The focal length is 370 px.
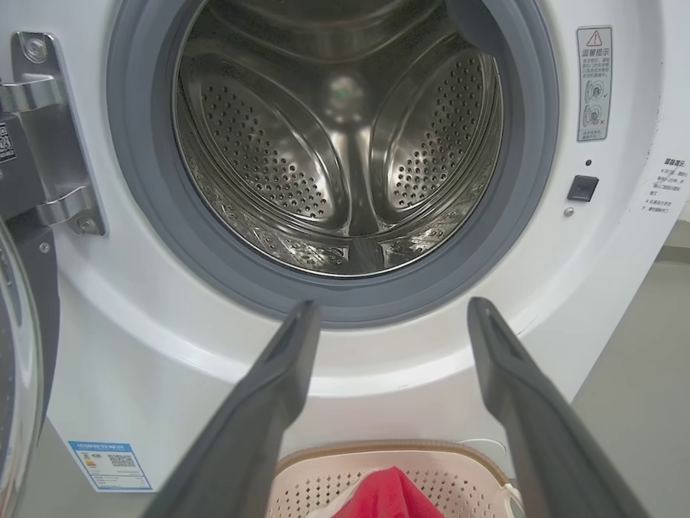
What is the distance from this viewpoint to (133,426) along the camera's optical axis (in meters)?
0.438

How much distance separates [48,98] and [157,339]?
8.81 inches

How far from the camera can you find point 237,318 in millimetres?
372

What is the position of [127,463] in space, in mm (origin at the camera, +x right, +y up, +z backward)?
(-269, -254, -478)

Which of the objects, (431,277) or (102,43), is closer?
(102,43)

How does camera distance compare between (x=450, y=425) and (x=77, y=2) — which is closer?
(x=77, y=2)

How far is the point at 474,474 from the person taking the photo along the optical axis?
43.1 centimetres

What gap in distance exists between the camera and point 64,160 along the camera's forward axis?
285 mm

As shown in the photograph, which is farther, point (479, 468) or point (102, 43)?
point (479, 468)

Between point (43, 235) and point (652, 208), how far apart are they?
460mm

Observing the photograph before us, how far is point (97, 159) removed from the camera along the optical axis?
0.300 meters

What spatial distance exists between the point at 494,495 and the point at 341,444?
0.200 meters

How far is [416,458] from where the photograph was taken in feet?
1.432

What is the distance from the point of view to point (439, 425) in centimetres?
42.4

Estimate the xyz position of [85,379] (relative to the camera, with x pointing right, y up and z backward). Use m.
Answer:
(-0.261, -0.122, -0.400)

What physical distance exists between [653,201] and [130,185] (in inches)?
16.31

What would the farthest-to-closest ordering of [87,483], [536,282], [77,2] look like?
[87,483] > [536,282] > [77,2]

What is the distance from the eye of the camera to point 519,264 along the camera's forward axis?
0.335 meters

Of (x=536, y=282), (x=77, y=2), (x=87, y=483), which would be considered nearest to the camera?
(x=77, y=2)

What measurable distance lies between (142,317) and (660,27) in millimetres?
478

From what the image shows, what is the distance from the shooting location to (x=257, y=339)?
0.383m

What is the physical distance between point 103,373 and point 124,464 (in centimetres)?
16.4

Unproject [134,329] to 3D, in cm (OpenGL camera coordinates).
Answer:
(-20.1, -6.8, -38.0)
